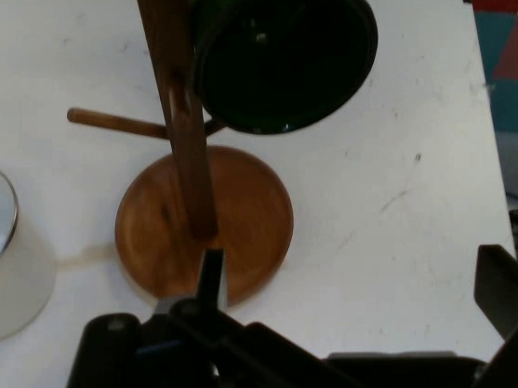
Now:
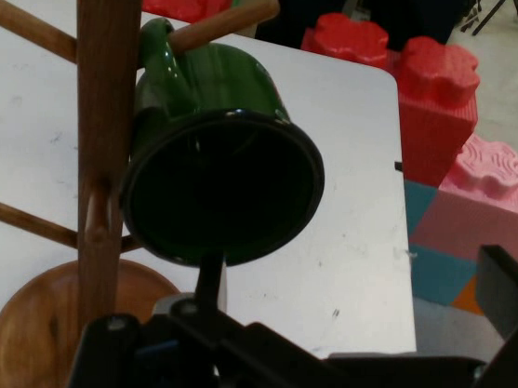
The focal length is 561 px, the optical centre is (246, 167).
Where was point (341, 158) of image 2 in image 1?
[404, 4]
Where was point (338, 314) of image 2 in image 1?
[420, 158]
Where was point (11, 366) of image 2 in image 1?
[139, 248]
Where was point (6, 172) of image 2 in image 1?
[90, 87]
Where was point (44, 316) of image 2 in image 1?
[155, 204]
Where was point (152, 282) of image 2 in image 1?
[241, 160]
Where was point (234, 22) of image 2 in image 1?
out of view
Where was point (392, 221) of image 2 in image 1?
[466, 58]
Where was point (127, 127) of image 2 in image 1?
[186, 19]
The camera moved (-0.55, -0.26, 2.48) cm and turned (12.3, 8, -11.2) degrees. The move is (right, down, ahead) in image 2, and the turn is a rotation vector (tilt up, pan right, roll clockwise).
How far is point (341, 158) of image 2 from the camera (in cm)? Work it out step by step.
Match in image 1: (404, 4)
Lens distortion: small
Without the rotation = (404, 4) rotated by (-12.3, -8, 11.2) degrees = (334, 155)
Parallax in x = 334 - 341 = -7 px, too small to triangulate
Depth by eye ~ 63.5 cm
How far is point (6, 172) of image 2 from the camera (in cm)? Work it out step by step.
Match in image 1: (90, 87)
Lens distortion: small
Without the rotation = (90, 87) rotated by (-12.3, -8, 11.2) degrees = (12, 169)
Parallax in x = 12 - 6 = 6 px, too small to triangulate
Depth by eye ~ 53.7 cm
